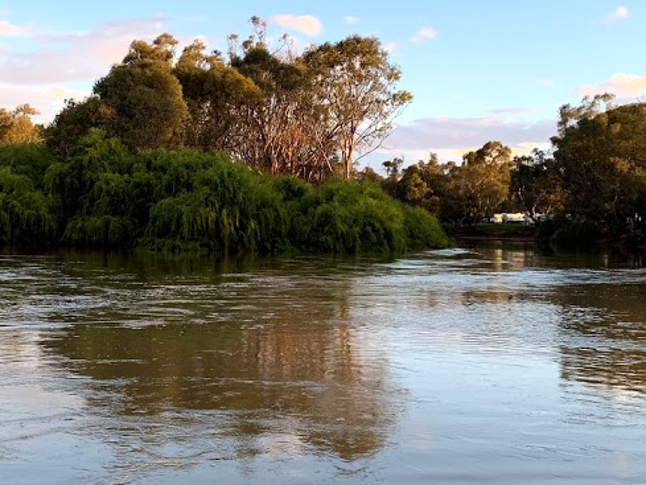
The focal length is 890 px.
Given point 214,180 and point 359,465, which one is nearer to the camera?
point 359,465

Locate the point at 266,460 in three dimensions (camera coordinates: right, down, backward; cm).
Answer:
(-42, 158, -664)

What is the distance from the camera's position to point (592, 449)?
7.27 m

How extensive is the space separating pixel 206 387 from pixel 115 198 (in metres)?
28.6

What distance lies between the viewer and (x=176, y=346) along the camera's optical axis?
11.9 metres

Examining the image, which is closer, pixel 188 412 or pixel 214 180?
pixel 188 412

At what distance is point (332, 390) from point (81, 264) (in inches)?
776

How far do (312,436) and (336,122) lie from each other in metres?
50.7

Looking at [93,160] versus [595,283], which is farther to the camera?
[93,160]

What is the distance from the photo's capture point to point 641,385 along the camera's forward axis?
33.4 ft

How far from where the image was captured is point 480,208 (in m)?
80.6

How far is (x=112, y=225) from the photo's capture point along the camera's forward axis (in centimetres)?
3553

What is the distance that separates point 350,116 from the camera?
56.7 m

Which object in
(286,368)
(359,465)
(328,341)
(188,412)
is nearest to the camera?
(359,465)

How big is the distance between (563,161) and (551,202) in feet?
54.7

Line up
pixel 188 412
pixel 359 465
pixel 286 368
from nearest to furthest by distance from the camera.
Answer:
pixel 359 465
pixel 188 412
pixel 286 368

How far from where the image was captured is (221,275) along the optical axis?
25061 millimetres

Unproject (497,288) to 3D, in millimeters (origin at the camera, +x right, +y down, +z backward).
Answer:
(4485, 1157, -23397)

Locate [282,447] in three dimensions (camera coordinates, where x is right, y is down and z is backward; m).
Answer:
(-0.32, 1.57, -7.02)

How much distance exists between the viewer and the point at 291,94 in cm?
5428

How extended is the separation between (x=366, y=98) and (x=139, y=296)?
39916mm

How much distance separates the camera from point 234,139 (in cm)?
5672

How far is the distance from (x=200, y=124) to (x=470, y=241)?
24344 millimetres
